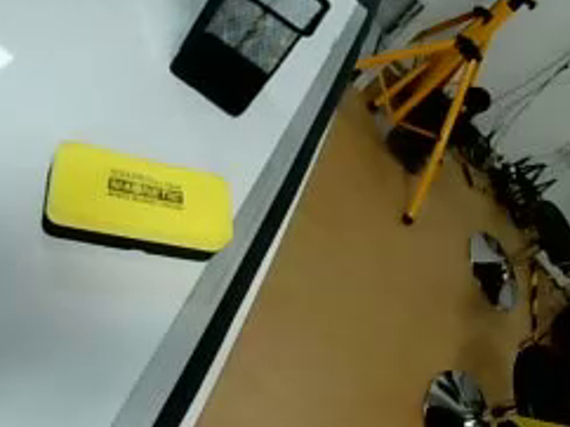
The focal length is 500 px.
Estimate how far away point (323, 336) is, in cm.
135.0
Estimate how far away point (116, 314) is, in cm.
26.5
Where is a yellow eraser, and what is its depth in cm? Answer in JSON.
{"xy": [114, 199], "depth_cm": 27.2}
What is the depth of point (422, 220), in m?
1.858
